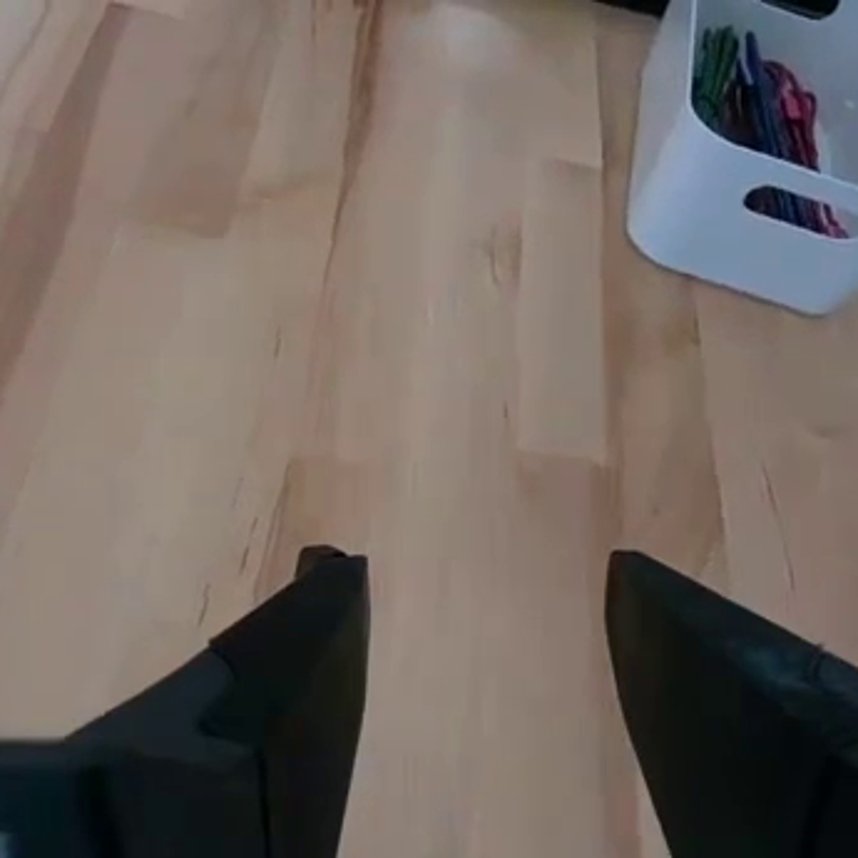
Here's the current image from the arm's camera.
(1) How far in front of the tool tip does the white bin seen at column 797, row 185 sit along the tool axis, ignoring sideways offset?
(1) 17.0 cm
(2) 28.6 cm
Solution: 2
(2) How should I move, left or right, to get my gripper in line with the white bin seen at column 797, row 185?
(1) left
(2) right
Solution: 2
